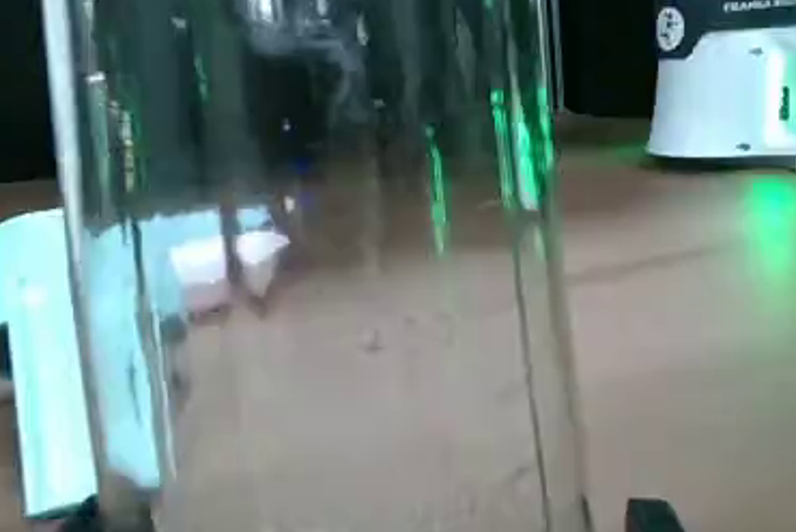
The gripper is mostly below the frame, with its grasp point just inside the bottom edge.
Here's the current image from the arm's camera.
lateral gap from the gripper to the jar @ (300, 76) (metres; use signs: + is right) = -0.007
